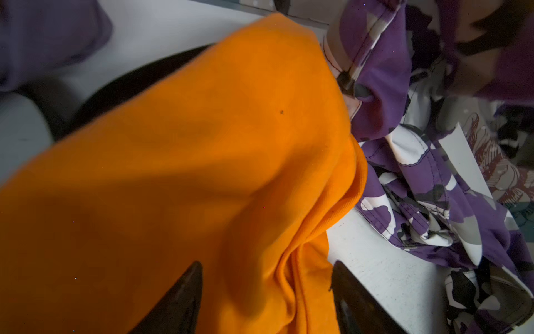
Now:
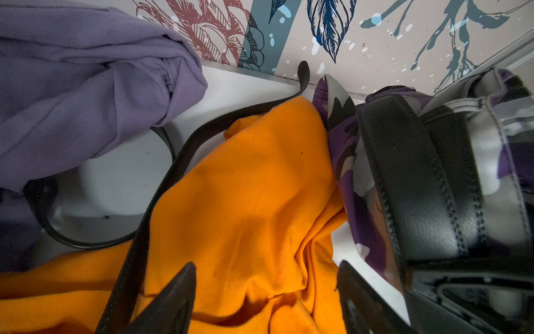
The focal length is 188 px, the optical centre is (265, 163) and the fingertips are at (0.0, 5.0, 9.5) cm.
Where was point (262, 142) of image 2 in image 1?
[200, 100]
